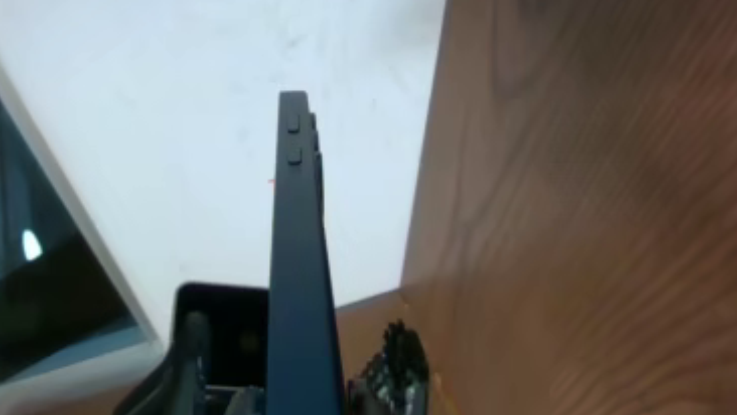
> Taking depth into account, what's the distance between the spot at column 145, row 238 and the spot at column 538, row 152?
408 millimetres.
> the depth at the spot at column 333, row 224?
782 millimetres.
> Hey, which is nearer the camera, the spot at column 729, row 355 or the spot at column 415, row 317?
The spot at column 729, row 355.
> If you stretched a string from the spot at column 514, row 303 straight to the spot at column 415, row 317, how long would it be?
350 millimetres.
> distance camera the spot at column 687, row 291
384 millimetres.
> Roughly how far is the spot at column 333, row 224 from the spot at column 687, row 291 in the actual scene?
455 millimetres.
